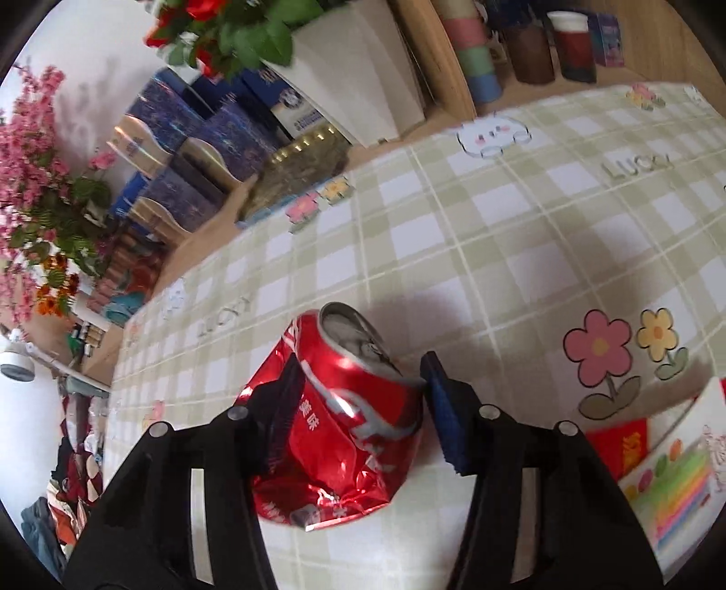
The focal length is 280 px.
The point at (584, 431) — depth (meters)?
I'd say 0.086 meters.

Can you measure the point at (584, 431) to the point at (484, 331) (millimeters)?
About 77 millimeters apart.

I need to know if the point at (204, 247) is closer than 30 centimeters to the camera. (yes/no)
no

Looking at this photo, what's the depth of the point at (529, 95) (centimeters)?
Around 26.2 centimeters.

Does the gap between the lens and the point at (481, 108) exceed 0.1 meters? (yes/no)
yes

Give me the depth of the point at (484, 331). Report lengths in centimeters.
That's 13.7 centimeters.

